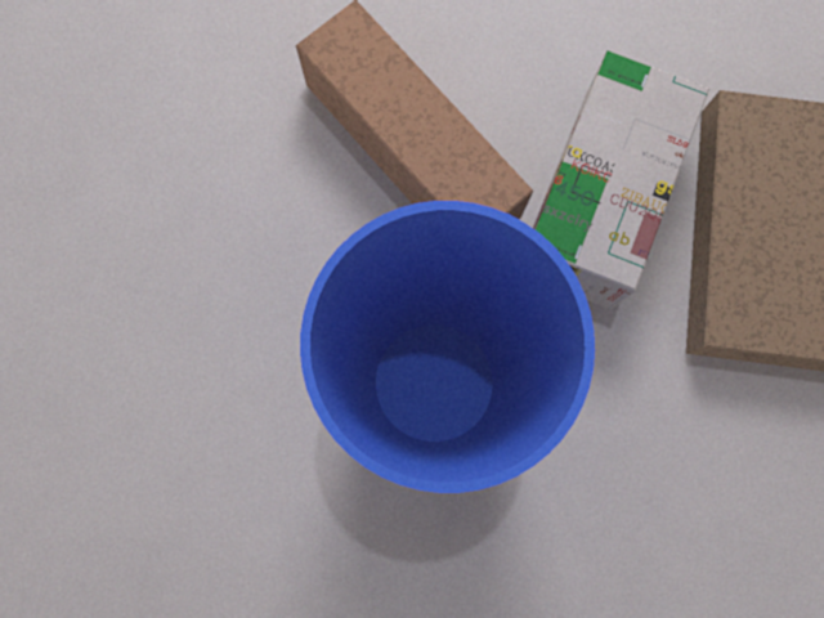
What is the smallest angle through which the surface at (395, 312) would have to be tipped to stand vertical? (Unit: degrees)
approximately 7 degrees
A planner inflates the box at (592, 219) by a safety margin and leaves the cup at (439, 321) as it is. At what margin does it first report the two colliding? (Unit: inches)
approximately 1 inch
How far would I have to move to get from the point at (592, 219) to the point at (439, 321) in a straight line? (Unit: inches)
approximately 3 inches
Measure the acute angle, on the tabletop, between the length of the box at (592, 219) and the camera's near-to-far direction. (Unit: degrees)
approximately 21 degrees
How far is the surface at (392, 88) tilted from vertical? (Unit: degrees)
approximately 90 degrees
